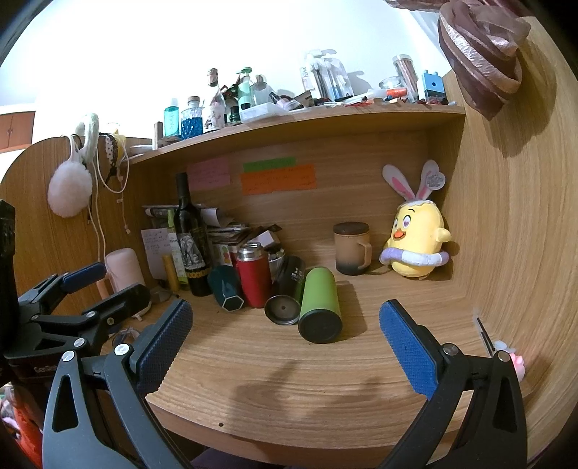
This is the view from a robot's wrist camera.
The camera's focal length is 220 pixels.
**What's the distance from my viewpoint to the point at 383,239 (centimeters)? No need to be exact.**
Relative to the camera, the point at 383,239 sits at a depth of 58 cm.

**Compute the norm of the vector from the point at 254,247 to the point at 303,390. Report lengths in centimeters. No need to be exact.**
Measured point to point, the point at 254,247 and the point at 303,390 are 27 cm apart.

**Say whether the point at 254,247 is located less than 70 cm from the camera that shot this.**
Yes.

